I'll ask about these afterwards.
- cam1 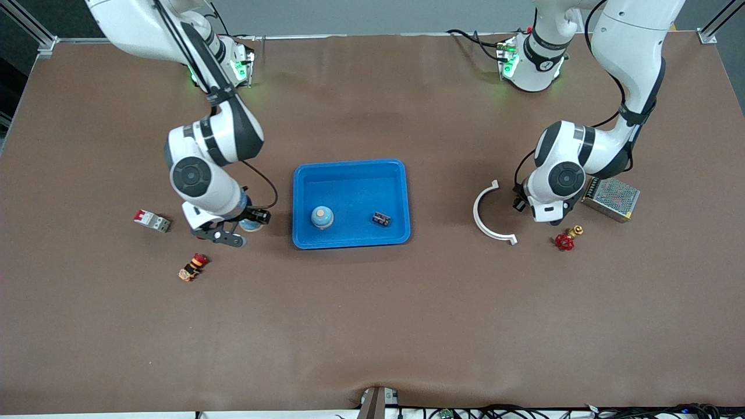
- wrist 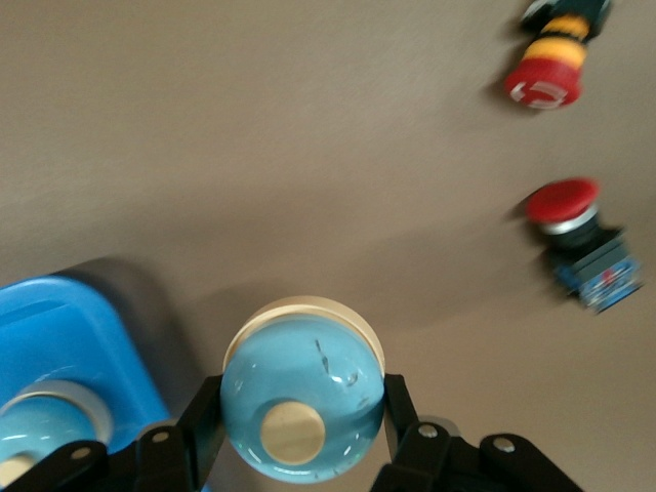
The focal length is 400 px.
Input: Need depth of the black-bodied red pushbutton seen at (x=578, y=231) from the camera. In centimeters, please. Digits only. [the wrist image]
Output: 22.8
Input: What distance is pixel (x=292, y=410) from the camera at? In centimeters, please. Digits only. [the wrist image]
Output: 12.0
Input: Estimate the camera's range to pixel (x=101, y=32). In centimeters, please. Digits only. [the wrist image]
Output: 21.0
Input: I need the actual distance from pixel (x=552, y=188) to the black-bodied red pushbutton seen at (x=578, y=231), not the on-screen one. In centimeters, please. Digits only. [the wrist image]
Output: 3.1
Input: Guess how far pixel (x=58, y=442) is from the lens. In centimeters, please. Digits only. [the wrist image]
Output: 22.8
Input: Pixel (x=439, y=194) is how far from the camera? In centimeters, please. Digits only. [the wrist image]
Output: 24.5
